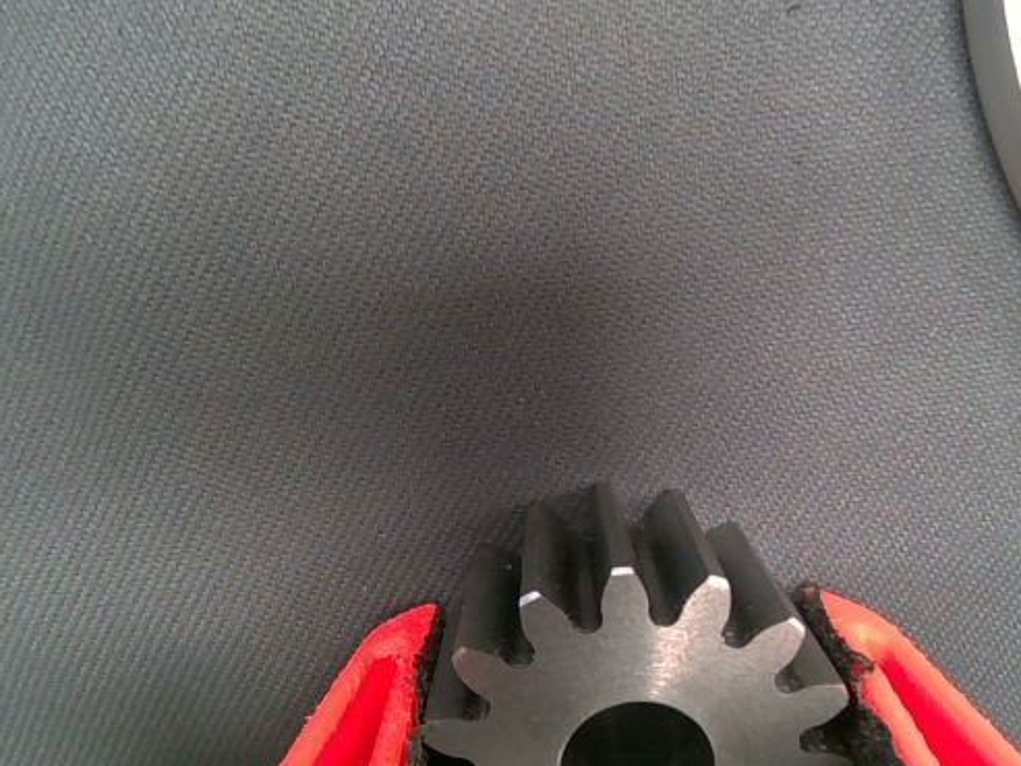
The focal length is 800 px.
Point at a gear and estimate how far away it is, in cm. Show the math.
Position in the image: (630, 690)
Edges: (429, 703), (846, 703)
Size in the image = 846 - 429 = 417 px
Real size ≈ 3.9 cm
Depth = focal length × real size / size in the image = 800 × 3.9 / 417 = 7.5 cm
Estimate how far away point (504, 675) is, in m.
0.07
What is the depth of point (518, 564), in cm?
9.2
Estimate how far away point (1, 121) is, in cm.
8.0
